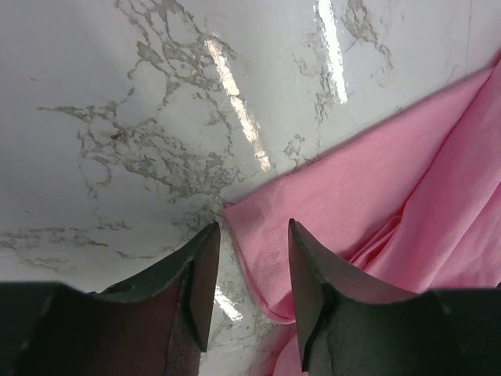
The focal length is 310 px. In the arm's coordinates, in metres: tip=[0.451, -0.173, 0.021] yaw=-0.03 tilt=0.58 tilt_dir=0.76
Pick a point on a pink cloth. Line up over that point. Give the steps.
Pink cloth: pixel (404, 201)
Spot straight below the gripper: (250, 225)
Error right in the picture: about 0.120 m
Error up in the picture: about -0.020 m, after correcting for the viewing angle (in raw pixels, the point is above the landing spot)
Picture right, in the arm's axes = (cos(yaw), sin(yaw)) = (cos(-0.03), sin(-0.03)) = (1.000, -0.030)
Picture up, in the arm's axes = (-sin(yaw), cos(yaw)) = (0.030, 1.000)
Move = error right * picture right + error up * picture up = 0.120 * (1.000, -0.030) + (-0.020) * (0.030, 1.000) = (0.119, -0.024) m
Goal = tip + move = (0.451, -0.173) + (0.119, -0.024) = (0.570, -0.197) m
Length of the move = sqrt(0.119^2 + (-0.024)^2) = 0.121 m
Lined up before the move (within 0.02 m)? 0.121 >= 0.02, so no
